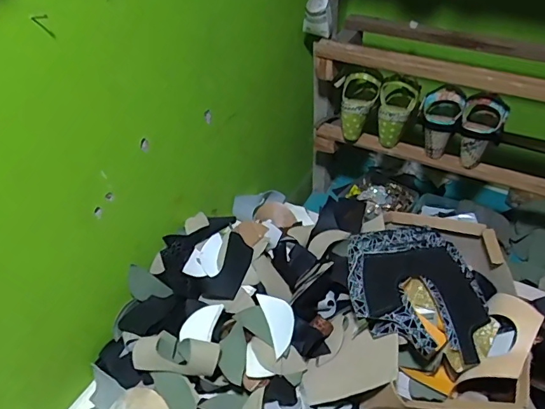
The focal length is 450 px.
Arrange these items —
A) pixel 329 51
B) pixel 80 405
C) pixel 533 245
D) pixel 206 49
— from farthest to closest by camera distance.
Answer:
pixel 533 245
pixel 329 51
pixel 206 49
pixel 80 405

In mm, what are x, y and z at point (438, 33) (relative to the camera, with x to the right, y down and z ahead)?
(367, -377, 971)

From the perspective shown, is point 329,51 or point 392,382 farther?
point 329,51

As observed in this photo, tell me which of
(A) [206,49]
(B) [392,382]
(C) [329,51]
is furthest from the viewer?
(C) [329,51]

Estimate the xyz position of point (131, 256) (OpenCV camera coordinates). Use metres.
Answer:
(-0.220, 0.082, 0.714)

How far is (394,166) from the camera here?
4.323ft

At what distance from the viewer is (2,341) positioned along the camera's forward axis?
542 mm

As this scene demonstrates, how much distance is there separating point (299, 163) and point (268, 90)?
0.256 meters

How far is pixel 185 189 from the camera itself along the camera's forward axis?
0.825 meters

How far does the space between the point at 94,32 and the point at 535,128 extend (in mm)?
919

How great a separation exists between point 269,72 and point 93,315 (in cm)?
64.8

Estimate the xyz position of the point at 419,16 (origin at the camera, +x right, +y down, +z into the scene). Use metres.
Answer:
(0.406, -0.516, 1.218)

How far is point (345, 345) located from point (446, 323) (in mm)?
155

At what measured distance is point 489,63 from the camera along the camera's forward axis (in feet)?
3.346

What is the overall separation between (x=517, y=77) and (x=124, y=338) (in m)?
0.803

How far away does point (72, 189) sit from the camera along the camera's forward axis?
0.576m

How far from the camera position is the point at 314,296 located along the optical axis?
740 millimetres

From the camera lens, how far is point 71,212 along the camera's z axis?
1.910 feet

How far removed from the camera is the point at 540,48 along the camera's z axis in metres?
0.880

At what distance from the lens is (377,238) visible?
2.369 ft

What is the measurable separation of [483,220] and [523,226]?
0.327 feet

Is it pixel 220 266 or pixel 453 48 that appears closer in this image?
pixel 220 266
